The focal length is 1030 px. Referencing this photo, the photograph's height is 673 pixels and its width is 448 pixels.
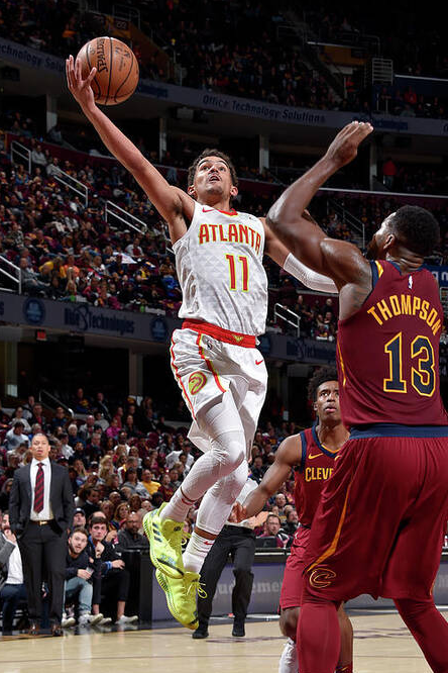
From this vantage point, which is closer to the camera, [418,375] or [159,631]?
[418,375]

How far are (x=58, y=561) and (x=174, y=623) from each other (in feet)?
6.86

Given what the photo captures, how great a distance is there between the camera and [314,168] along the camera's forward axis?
488cm

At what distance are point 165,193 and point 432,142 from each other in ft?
110

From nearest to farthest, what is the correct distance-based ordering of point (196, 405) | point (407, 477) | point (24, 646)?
1. point (407, 477)
2. point (196, 405)
3. point (24, 646)

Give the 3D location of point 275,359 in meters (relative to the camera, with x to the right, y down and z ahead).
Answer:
(1.39, 0.61, 27.36)

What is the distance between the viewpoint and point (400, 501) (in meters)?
4.45

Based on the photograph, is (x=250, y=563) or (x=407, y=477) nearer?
(x=407, y=477)

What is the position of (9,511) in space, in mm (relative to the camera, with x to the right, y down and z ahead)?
(-2366, 1931, 11306)

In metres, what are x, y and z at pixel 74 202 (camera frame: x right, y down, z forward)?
(-3.81, -3.40, 26.21)

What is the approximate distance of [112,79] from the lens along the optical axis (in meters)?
5.99

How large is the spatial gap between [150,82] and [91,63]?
25.9 m

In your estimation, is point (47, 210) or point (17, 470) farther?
point (47, 210)

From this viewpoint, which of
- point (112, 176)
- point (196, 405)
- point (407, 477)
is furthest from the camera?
point (112, 176)

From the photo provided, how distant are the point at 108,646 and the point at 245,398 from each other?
4.87 m

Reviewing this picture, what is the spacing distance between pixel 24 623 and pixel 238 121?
24.8m

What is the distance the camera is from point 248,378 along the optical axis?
19.5 ft

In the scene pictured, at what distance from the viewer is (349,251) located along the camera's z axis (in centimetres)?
454

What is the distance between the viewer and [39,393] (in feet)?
80.6

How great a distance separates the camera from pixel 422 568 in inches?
177

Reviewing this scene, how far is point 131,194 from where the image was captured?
95.5ft

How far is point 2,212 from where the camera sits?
74.6ft

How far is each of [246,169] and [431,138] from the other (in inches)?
294
